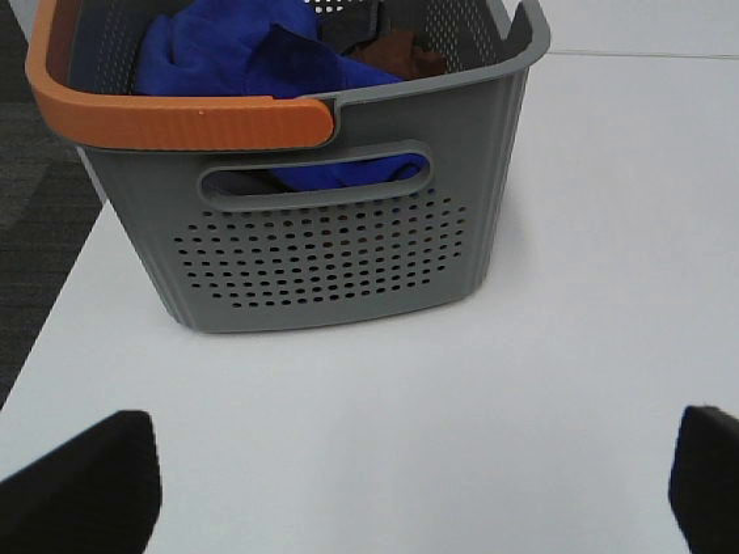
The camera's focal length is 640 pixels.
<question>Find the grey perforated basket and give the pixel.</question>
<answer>x=329, y=256</answer>
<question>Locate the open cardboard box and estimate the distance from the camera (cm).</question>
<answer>not visible</answer>
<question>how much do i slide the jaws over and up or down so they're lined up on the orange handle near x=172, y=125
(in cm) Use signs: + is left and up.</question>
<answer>10.8, 3.6</answer>
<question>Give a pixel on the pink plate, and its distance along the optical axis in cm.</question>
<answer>no pink plate in view</answer>
